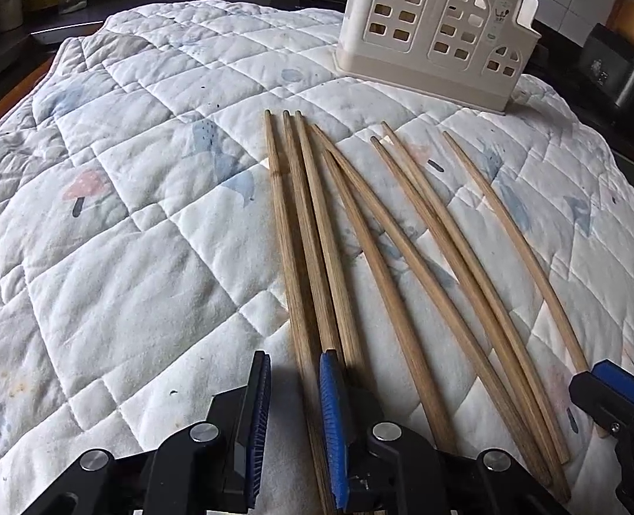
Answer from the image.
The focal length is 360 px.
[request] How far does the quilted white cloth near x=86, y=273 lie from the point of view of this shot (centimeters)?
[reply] approximately 13.8cm
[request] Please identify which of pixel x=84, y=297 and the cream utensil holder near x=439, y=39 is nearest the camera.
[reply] pixel x=84, y=297
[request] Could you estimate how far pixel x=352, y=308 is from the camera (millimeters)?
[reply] approximately 154mm
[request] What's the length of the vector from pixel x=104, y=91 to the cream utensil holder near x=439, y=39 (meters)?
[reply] approximately 0.295m
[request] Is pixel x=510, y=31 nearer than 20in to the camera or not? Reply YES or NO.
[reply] YES
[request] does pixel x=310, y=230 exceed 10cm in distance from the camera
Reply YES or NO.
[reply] YES
